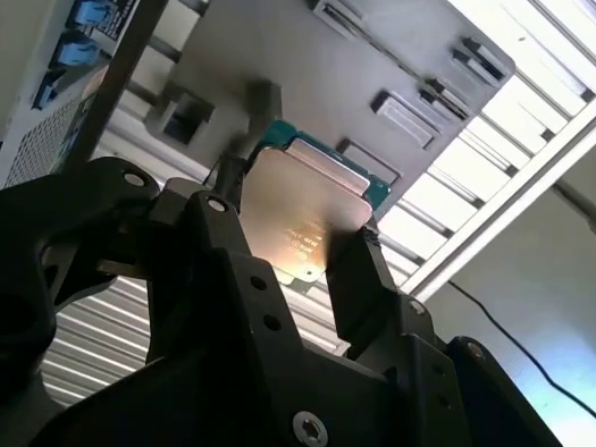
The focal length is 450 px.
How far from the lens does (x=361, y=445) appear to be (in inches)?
2.83

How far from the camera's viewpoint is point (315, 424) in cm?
6.4

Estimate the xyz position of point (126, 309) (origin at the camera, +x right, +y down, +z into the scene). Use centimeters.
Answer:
(-18.0, 9.0, 46.3)

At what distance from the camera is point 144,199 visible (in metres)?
0.10

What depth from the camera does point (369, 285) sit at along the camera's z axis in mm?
131

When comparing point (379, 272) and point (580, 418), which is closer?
point (379, 272)

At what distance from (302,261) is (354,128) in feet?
0.78

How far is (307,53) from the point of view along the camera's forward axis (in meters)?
0.34

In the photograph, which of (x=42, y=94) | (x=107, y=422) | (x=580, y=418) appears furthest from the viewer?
(x=580, y=418)

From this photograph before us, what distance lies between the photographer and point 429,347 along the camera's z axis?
98 mm

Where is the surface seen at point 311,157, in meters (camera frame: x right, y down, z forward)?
(0.004, -0.020, 0.134)

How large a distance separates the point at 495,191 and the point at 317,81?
0.20m

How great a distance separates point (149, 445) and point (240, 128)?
32.3cm

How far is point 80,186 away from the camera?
0.09m

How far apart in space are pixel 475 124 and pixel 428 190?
0.223 feet

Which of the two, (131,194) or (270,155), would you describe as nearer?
(131,194)

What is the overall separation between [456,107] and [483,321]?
1494 millimetres

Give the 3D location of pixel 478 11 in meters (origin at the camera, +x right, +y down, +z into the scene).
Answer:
(0.133, -0.157, 0.336)

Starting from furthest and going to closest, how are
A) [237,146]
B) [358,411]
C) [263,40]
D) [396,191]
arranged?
[396,191], [237,146], [263,40], [358,411]

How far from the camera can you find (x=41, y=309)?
0.06 metres

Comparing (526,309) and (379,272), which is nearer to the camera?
(379,272)

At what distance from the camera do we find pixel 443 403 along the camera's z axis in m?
0.08

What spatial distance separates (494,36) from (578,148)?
131mm
